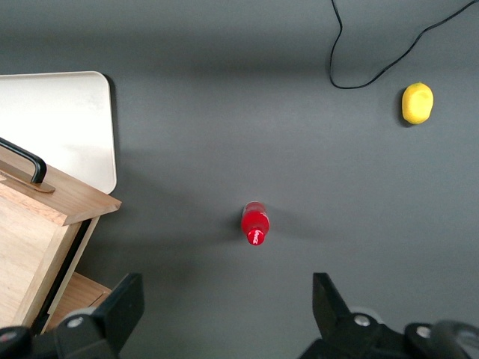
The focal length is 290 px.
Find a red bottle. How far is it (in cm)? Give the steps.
Pixel: (254, 224)
Endpoints: (241, 223), (269, 223)
Apparent size = 269 - 241 = 28 px
Real size ~ 5.0 cm
Depth = focal length * real size / apparent size = 290 * 5.0 / 28 = 51.8 cm
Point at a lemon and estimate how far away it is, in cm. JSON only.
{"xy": [418, 102], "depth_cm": 57.1}
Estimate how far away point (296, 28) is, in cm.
60.0
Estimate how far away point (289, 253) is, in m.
0.646
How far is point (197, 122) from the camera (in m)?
0.621
